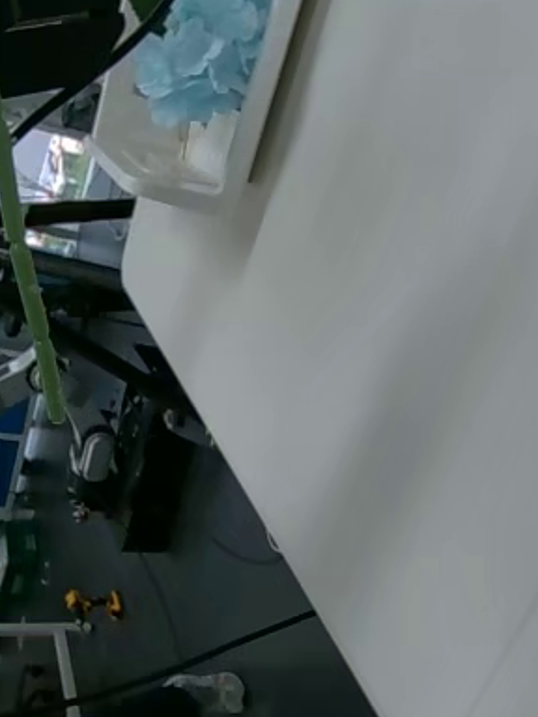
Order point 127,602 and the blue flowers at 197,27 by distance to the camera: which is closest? the blue flowers at 197,27
